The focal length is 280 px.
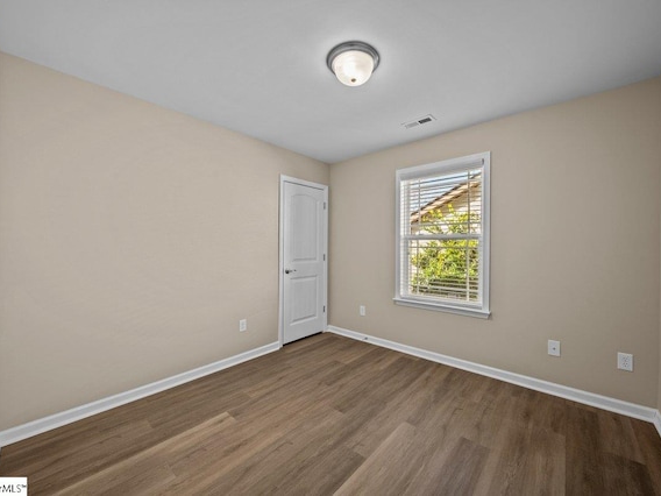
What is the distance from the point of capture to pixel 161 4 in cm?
149

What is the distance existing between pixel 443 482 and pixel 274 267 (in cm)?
255

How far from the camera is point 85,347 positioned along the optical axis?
7.09ft

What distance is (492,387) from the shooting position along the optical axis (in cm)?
245

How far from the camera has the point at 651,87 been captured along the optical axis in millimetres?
1931

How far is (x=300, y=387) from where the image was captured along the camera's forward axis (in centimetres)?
254

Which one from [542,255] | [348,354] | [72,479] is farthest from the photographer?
[348,354]

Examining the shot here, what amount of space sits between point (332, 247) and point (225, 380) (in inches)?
84.4

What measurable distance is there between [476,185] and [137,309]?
3285 millimetres

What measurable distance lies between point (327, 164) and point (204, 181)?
6.15 ft

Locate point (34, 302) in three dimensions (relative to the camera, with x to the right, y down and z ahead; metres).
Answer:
(-1.95, 0.36, 1.97)

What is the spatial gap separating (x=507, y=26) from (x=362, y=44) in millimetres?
813

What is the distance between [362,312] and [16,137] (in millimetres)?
3438

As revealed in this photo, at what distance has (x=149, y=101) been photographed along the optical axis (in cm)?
247

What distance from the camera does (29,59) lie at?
1957 mm

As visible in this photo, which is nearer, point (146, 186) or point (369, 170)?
point (146, 186)

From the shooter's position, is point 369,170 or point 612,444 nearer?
point 612,444

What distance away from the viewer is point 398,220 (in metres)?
3.38

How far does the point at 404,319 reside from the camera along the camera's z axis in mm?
3339

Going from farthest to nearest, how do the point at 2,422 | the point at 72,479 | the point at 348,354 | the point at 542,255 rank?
1. the point at 348,354
2. the point at 542,255
3. the point at 2,422
4. the point at 72,479

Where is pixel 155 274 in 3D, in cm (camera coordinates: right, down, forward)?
(-150, 23, 251)

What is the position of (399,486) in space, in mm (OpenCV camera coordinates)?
(366, 1241, 1467)

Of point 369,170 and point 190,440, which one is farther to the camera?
point 369,170
